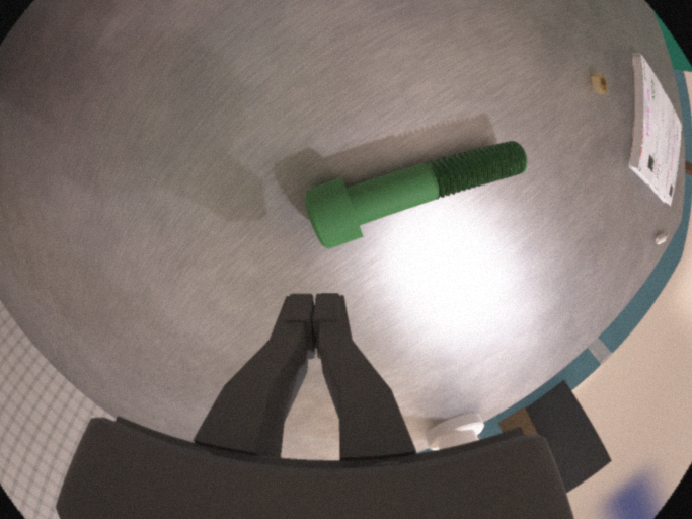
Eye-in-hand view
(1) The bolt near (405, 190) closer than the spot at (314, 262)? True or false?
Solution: True
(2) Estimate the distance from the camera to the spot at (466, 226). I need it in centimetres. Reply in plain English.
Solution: Its depth is about 14.6 centimetres.
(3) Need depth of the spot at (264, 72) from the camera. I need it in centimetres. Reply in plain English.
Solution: Around 9.8 centimetres.
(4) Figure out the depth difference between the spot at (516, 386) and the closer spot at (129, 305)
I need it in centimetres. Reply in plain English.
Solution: Depth difference is 10.6 centimetres.
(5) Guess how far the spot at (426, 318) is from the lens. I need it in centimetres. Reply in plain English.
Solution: Roughly 17.9 centimetres from the viewpoint.
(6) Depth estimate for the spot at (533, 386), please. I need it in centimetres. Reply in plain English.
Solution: Close to 27.5 centimetres.
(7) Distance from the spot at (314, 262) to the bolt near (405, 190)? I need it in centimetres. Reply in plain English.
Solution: Close to 7.0 centimetres.
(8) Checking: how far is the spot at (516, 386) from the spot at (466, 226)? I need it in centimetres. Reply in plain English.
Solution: approx 27.8 centimetres
